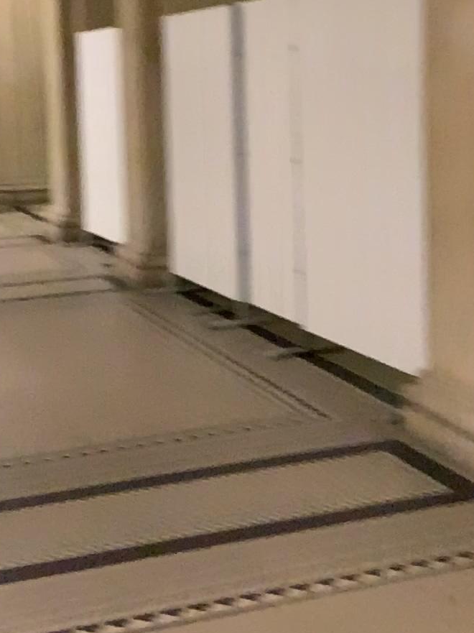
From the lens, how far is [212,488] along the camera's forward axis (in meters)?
4.32

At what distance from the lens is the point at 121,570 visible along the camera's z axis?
12.0 ft

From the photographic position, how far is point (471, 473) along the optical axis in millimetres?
4321

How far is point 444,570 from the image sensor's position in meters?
3.62

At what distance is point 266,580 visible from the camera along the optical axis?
3550 mm

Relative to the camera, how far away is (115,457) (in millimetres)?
4649

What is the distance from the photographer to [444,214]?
445cm
